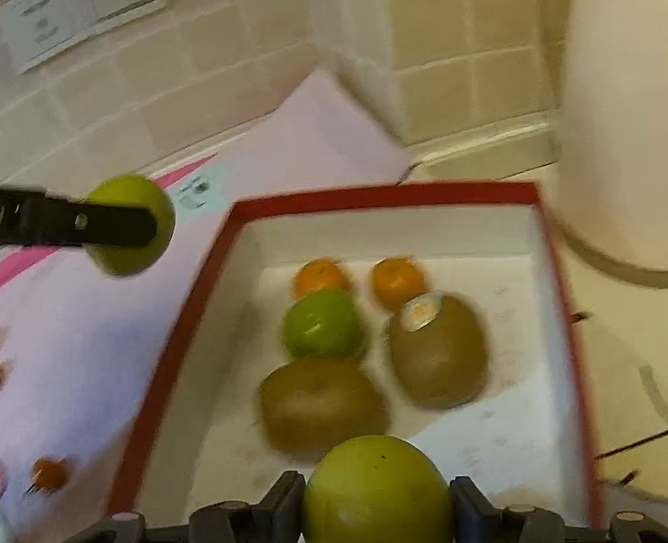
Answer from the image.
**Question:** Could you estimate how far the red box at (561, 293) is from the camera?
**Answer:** Approximately 24.5cm.

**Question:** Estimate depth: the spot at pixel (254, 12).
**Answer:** Approximately 49.5cm.

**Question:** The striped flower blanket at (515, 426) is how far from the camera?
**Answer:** I don't see any striped flower blanket in this image.

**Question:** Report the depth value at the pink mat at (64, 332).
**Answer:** Approximately 41.0cm.

